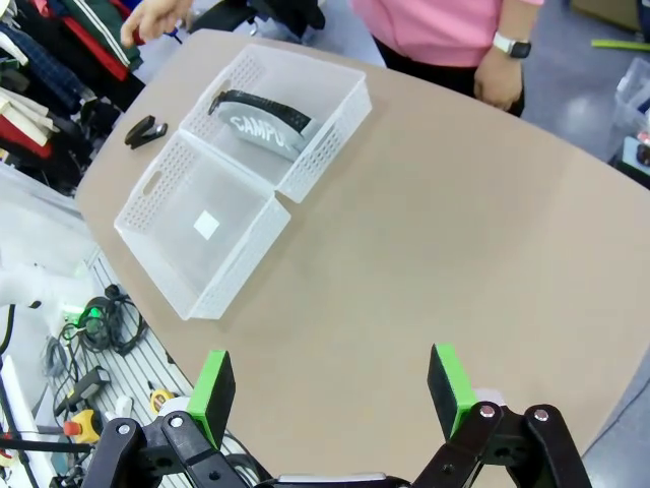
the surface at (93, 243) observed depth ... 1.969 metres
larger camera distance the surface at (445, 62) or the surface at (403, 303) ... the surface at (445, 62)
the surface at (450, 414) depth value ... 0.105 metres
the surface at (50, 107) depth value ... 1.435 metres
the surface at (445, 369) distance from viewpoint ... 0.116 metres
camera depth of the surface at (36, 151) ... 1.506 metres
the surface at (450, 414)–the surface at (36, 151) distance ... 2.212 metres
